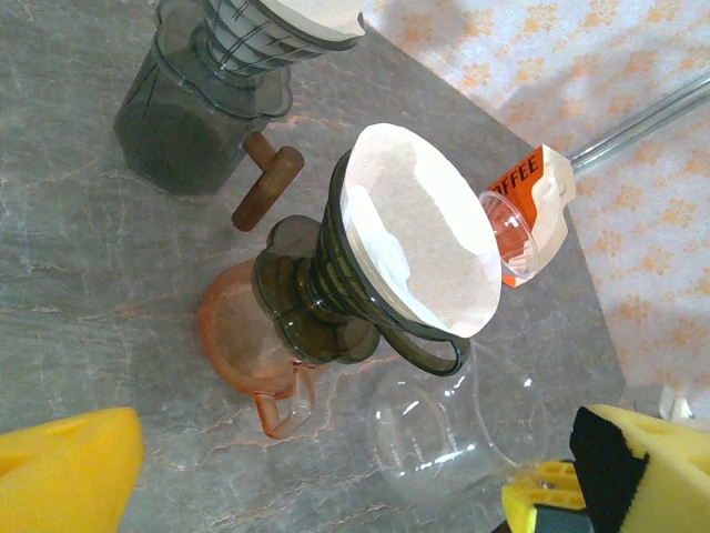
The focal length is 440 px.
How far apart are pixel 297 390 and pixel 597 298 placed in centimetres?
72.6

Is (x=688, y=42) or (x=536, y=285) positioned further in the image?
(x=688, y=42)

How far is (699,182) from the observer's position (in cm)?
76.2

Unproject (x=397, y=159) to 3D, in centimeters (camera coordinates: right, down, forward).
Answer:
(2.4, -5.4, 21.6)

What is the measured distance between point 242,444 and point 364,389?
11.8cm

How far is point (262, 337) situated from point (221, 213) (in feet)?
0.45

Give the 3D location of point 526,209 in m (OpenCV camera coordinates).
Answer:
(0.221, -0.073, 0.543)

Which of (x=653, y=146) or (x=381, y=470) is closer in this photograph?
(x=381, y=470)

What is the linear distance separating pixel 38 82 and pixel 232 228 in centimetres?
16.3

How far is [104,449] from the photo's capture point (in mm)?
82

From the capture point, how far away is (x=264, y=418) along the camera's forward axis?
0.27 meters

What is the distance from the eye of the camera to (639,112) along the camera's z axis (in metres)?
0.85

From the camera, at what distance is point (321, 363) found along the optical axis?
9.47 inches

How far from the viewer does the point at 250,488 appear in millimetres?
280

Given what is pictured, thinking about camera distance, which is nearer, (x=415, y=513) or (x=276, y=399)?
(x=276, y=399)

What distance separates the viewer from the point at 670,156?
80.9 centimetres

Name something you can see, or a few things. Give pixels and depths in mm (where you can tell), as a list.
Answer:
- coffee bag (544,183): 534 mm
- filter (416,238)
- clear glass dripper (427,426)

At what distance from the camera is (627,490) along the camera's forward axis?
2.98 inches
